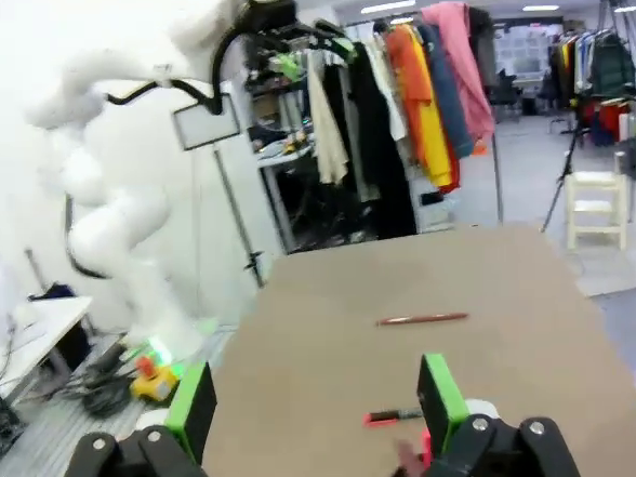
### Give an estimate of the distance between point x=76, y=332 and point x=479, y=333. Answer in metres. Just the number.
1.52

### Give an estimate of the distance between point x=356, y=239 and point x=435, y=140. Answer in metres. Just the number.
1.62

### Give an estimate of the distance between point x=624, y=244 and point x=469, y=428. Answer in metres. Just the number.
2.79

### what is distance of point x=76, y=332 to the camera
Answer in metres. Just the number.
1.38

